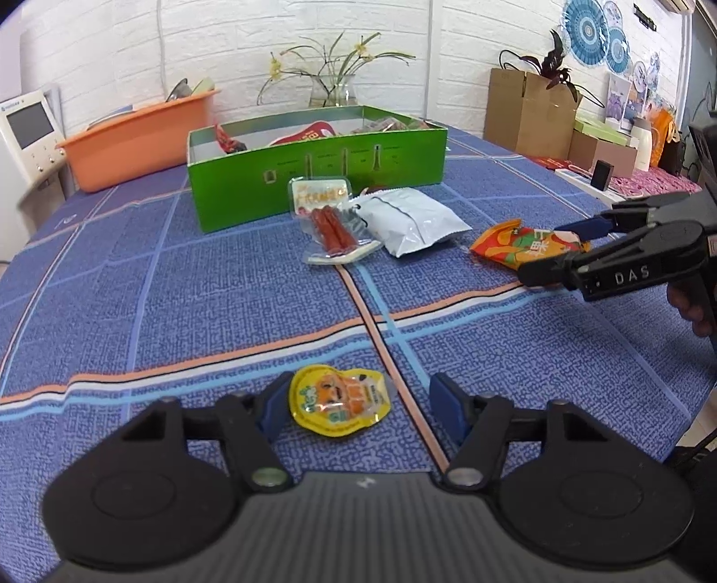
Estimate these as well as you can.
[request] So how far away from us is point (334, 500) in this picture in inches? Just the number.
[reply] 2.1
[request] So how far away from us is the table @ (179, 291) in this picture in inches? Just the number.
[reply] 8.7
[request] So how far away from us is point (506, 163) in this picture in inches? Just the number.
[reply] 19.2
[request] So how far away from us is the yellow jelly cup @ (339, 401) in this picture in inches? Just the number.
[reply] 5.6
